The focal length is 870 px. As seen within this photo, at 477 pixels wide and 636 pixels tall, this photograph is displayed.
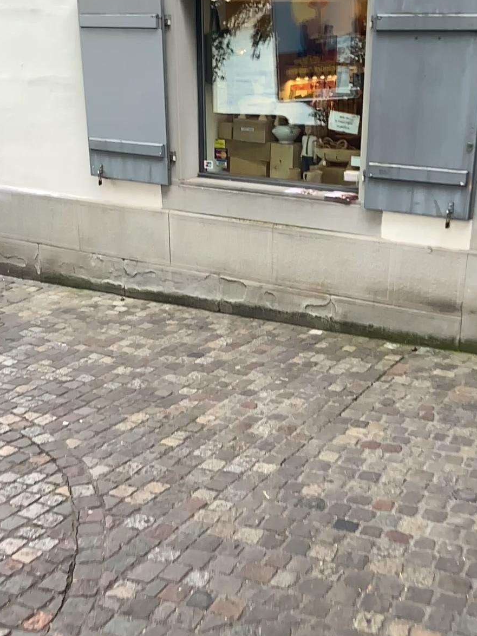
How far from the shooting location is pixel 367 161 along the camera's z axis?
500 centimetres

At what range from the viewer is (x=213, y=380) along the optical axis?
4.57m

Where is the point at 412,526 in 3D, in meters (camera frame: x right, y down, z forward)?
(0.62, 0.75, 3.07)

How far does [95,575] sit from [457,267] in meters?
2.98

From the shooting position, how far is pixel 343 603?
2642 millimetres

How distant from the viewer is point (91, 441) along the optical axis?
12.9 ft

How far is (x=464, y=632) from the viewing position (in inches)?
97.6

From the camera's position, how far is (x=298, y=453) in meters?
3.69

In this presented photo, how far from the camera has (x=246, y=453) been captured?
12.2 feet

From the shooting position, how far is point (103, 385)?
181 inches

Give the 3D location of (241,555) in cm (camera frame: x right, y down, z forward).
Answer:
(1, 81, 293)

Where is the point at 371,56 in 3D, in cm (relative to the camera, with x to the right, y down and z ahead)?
(73, -144, 482)

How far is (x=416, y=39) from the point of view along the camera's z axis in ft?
15.3
